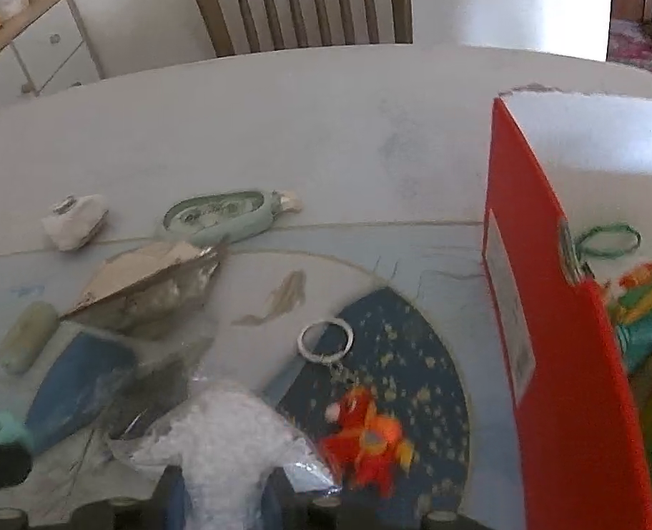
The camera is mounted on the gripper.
1. Distance between the red-orange plush keychain seen at column 364, row 440 and the spot at column 492, row 488 please
Use metres. Round it.
0.06 m.
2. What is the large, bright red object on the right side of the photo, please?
It is an open box with some colourful items inside.
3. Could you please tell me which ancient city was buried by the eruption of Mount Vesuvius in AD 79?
The Roman city of Pompeii was buried by that eruption.
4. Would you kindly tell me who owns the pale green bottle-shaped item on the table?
Sorry, I can't tell from the photo.
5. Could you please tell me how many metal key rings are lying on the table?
There is one metal key ring on the table.
